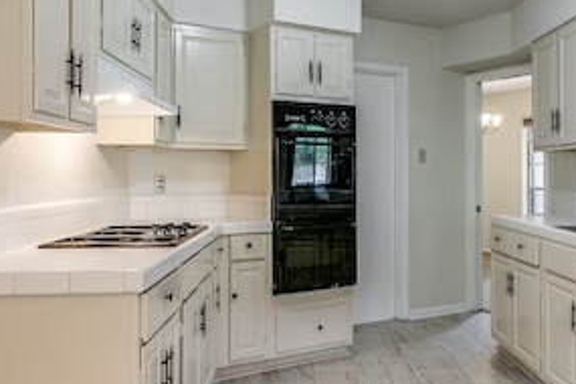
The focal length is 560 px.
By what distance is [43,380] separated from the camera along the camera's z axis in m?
1.79

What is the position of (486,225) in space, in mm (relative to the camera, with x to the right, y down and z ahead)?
(2743, 449, 7513)

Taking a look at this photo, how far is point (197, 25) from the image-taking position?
11.8 ft

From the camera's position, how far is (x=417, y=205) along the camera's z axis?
4654 millimetres

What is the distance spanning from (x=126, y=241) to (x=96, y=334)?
74 cm

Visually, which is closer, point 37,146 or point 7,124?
point 7,124

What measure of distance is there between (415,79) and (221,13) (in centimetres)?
184

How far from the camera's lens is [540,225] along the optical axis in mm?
3061

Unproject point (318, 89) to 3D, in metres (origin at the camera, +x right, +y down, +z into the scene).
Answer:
(0.21, -0.67, 3.64)

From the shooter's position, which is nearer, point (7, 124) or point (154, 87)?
point (7, 124)

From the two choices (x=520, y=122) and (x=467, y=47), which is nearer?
(x=467, y=47)

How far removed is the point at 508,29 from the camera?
4176 mm

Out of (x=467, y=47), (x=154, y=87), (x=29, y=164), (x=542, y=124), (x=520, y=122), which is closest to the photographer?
(x=29, y=164)

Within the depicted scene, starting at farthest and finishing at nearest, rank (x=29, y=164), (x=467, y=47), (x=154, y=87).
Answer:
(x=467, y=47)
(x=154, y=87)
(x=29, y=164)

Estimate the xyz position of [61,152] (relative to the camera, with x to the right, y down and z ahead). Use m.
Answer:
(-1.03, -0.19, 2.71)

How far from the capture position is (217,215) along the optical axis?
151 inches

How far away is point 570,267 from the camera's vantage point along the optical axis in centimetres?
263

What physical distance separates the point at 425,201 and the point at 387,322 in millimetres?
1051

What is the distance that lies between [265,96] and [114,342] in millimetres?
2082

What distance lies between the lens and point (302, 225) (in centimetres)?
352

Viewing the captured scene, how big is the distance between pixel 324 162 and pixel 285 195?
0.32 metres

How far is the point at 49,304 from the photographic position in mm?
1782

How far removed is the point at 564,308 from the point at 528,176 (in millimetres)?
5070
